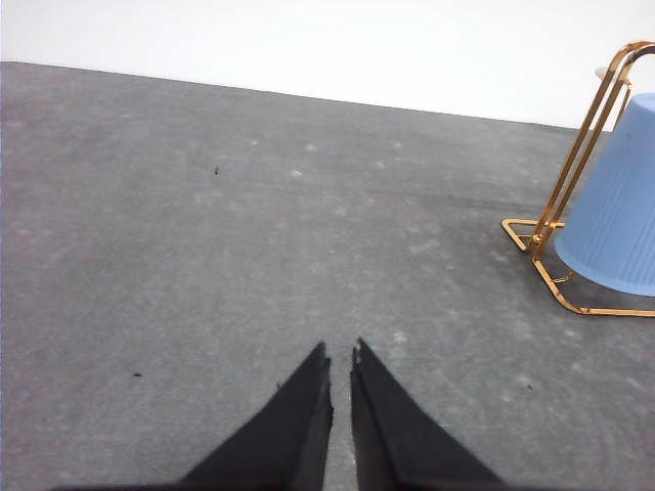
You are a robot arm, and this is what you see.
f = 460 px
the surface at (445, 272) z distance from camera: 0.366 metres.
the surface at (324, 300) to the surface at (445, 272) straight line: 0.107 metres.
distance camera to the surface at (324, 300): 0.316 metres.
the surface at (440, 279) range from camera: 0.357 metres.
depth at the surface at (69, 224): 0.345 metres.
